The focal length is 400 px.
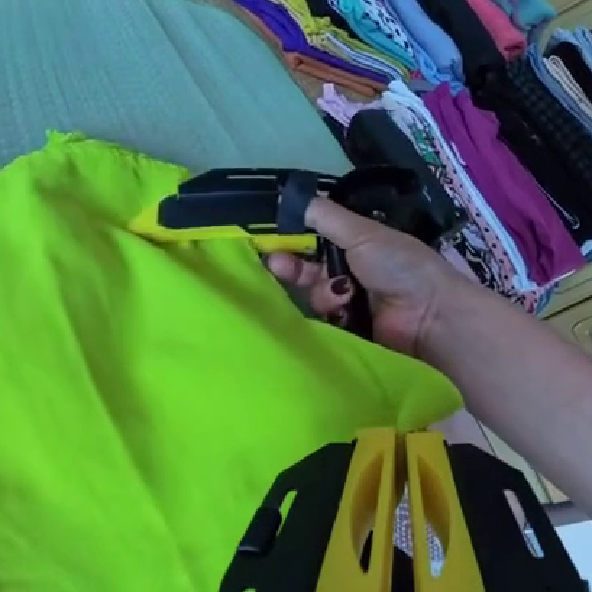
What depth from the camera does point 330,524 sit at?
79mm

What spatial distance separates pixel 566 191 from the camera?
2.664ft

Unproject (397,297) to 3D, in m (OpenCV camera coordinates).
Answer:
(0.058, 0.000, 0.235)

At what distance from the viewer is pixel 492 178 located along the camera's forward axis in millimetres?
526

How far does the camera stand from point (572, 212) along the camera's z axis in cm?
81.2

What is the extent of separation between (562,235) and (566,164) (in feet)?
1.014

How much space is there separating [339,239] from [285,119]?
420 millimetres

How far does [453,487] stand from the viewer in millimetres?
85

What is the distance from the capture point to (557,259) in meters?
0.542

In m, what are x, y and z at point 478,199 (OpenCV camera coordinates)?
(0.238, -0.147, 0.533)

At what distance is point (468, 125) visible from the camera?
0.555 meters

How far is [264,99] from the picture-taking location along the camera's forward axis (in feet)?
1.927

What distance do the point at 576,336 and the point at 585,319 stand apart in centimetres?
7.6

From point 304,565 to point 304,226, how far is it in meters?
0.201

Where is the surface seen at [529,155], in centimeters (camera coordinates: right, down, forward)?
(49.6, -36.0, 83.9)

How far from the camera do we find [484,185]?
0.528 metres
